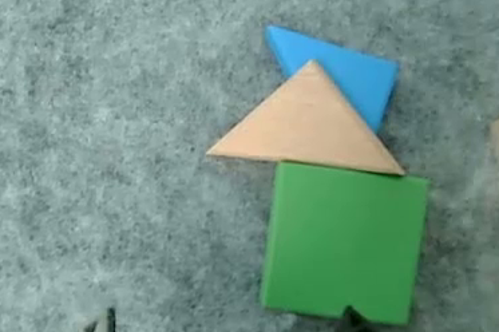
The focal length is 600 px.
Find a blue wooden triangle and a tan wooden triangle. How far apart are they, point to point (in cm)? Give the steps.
Blue wooden triangle: pixel (345, 66), depth ≈ 13.7 cm
Tan wooden triangle: pixel (308, 121), depth ≈ 12.9 cm
Offset across the image ≈ 1.7 cm
Depth offset = 13.7 - 12.9 = 0.8 cm
Straight-line distance = sqrt(offset across the image^2 + depth offset^2) = sqrt(1.7^2 + 0.8^2) = 1.9 cm
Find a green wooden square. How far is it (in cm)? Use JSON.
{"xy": [345, 241], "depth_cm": 12.9}
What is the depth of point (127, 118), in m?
0.148
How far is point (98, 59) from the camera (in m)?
0.149
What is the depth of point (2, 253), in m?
0.147
